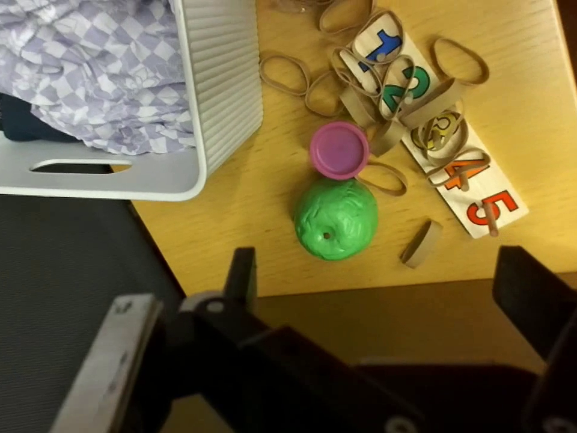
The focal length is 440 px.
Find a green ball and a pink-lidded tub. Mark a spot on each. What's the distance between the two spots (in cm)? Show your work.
Green ball: at (336, 219), depth ≈ 38.8 cm
Pink-lidded tub: at (339, 150), depth ≈ 37.8 cm
Gap across the image ≈ 5.9 cm
Depth gap = 38.8 - 37.8 = 1.0 cm
Straight-line distance = sqrt(gap across the image^2 + depth gap^2) = sqrt(5.9^2 + 1.0^2) = 6.0 cm
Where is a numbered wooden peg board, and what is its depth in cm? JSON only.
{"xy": [479, 193], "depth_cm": 40.9}
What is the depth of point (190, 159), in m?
0.376
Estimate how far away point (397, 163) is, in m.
0.424
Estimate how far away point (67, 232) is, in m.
0.487
